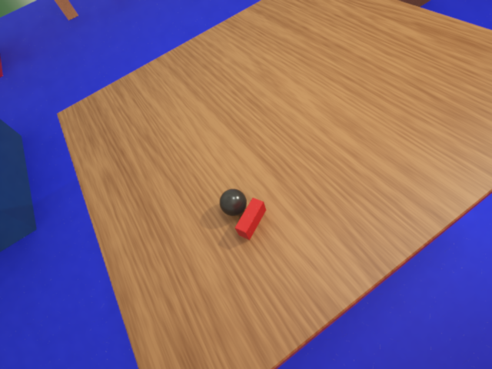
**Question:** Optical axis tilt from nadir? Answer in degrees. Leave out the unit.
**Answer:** 36

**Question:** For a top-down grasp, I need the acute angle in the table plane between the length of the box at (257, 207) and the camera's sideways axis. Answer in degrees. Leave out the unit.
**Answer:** 60

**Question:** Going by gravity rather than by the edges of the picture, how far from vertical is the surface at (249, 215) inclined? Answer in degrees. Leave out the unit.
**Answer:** 89

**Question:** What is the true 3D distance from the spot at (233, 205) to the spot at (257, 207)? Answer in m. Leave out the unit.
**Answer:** 0.04

